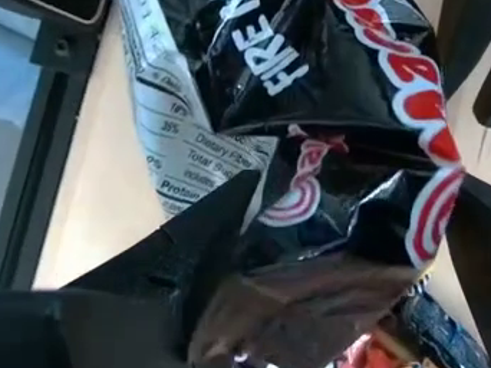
### In your own frame, how far and which ways do you need to move to touch the dark Fire Noodle Maruchan packet seen at (280, 36)? Reply in plain English.
Using the gripper's own axes, the move from the fingertips to the dark Fire Noodle Maruchan packet seen at (280, 36) is 0.017 m left, 0.039 m up and 0.009 m back.

